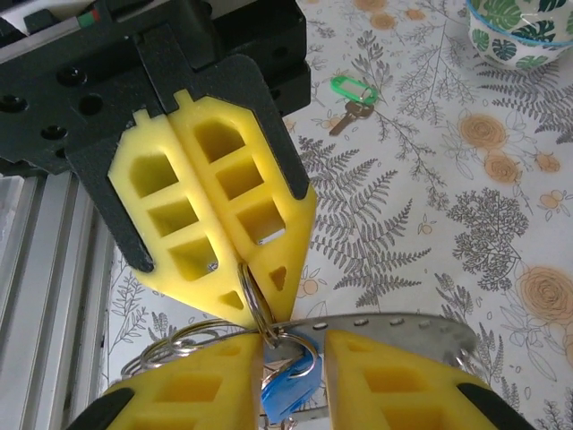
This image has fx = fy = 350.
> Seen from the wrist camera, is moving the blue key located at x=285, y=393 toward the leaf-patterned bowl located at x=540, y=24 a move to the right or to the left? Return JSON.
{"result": "right"}
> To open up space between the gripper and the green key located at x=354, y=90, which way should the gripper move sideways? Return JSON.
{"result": "left"}
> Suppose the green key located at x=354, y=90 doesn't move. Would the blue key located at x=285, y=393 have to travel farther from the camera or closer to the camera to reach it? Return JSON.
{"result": "farther"}
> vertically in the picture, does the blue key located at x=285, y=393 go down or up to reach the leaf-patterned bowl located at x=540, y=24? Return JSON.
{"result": "up"}
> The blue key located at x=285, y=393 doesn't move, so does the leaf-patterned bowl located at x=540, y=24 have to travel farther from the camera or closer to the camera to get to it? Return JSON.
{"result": "closer"}
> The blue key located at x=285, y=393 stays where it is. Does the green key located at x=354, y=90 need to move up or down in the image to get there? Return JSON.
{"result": "down"}
